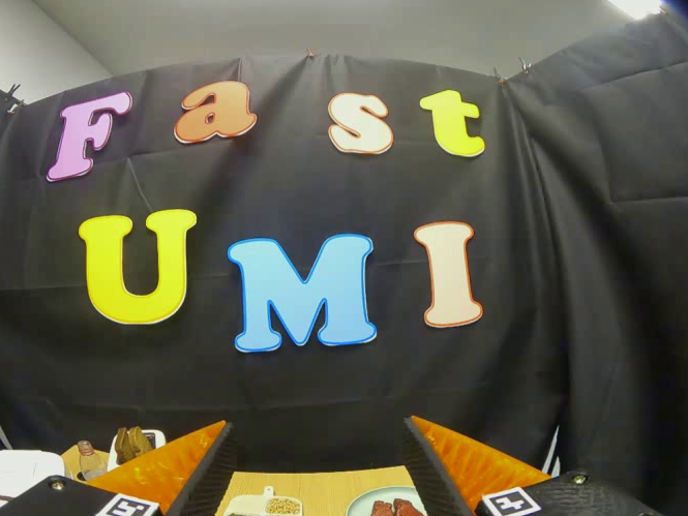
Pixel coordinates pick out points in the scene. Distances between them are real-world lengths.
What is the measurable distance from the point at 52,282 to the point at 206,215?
506mm

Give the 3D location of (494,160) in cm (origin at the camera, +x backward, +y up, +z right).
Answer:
(-97.5, 36.9, 49.6)

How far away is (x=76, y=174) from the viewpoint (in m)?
0.705

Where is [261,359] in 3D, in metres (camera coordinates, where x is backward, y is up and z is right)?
(-0.742, -0.273, -0.195)

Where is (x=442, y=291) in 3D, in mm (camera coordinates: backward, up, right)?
(-851, -95, 261)

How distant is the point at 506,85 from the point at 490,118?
275 mm

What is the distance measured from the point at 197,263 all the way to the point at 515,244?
89.8cm

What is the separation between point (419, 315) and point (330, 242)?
12.24 inches

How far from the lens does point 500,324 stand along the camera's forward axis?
0.864 m

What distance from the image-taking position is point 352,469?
28.68 inches

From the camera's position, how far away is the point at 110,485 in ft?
0.191

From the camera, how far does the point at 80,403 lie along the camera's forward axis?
617 millimetres

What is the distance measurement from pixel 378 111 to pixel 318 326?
2.370 ft

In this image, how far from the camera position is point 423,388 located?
0.797 meters

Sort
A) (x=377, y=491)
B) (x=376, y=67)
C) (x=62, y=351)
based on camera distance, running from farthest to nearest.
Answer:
1. (x=376, y=67)
2. (x=62, y=351)
3. (x=377, y=491)

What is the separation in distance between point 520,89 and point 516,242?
720mm

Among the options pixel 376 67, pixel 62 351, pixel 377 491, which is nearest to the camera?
pixel 377 491

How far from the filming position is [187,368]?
702 mm

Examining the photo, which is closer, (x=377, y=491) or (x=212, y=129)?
(x=377, y=491)

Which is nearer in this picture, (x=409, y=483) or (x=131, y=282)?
(x=409, y=483)

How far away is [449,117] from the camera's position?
98.5 centimetres

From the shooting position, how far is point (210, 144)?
2.604ft
